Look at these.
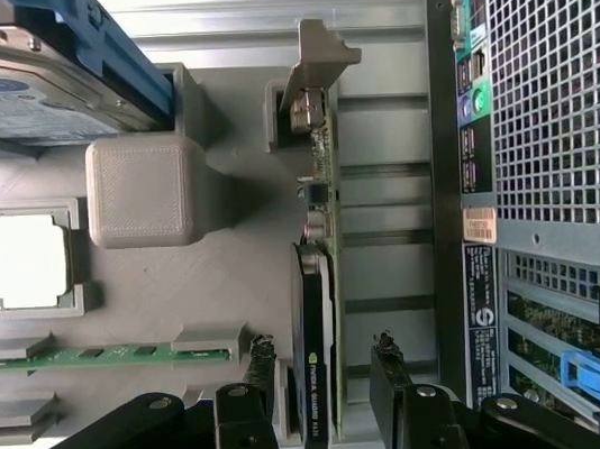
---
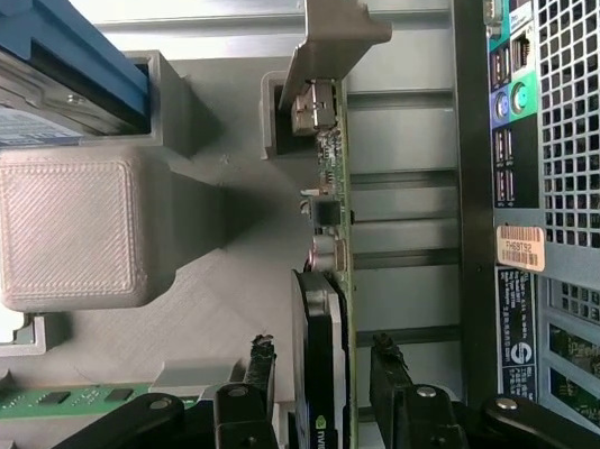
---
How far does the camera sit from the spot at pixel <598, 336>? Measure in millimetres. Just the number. 165
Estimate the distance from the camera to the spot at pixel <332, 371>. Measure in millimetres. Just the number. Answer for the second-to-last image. 182
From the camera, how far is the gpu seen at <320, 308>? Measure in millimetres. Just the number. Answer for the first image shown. 180
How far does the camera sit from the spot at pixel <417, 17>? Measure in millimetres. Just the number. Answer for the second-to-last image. 257
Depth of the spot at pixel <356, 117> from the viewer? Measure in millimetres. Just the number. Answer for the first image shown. 258
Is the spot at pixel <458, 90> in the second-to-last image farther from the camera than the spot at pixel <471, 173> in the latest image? Yes.
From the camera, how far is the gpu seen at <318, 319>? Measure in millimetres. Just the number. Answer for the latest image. 140
